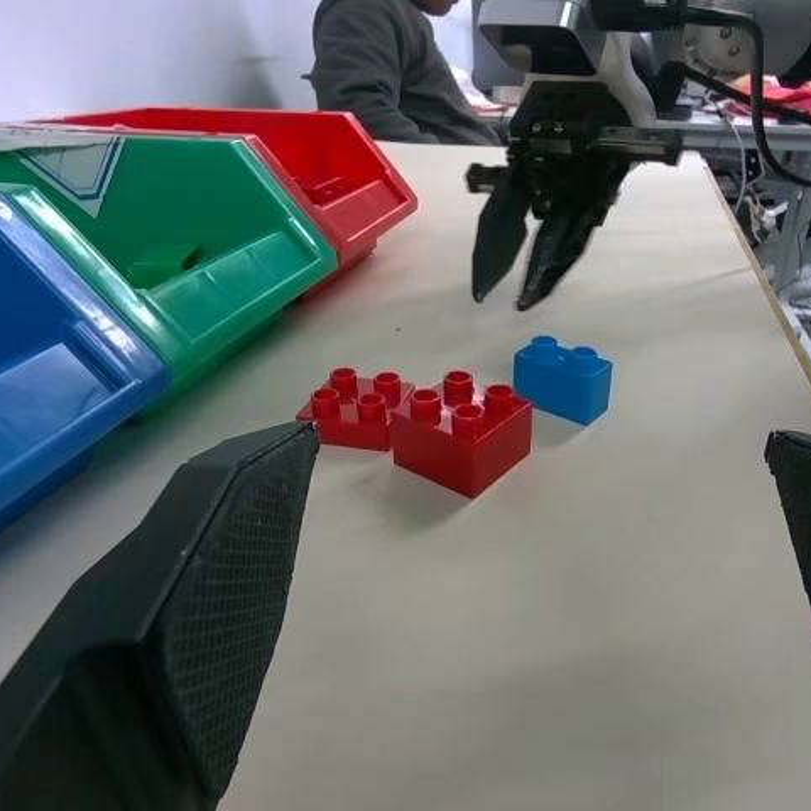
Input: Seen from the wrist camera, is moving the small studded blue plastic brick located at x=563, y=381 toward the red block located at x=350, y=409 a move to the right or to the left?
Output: Left
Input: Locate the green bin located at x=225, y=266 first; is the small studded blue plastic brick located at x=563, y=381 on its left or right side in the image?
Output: Right
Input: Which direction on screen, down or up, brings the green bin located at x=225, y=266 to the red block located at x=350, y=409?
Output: Down
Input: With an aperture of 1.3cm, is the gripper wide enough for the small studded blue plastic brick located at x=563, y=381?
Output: No
